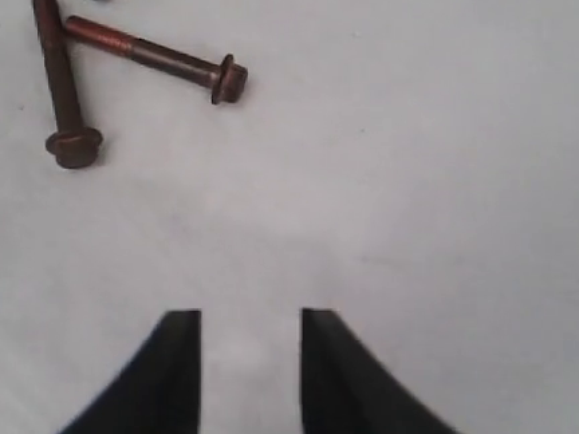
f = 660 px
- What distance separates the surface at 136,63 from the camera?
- About 24.0 centimeters
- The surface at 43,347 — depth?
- About 21.3 centimeters
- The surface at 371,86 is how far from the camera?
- About 26.3 centimeters
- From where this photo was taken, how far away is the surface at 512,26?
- About 27.7 centimeters
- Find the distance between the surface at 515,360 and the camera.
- About 24.8 centimeters
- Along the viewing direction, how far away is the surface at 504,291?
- About 25.3 centimeters
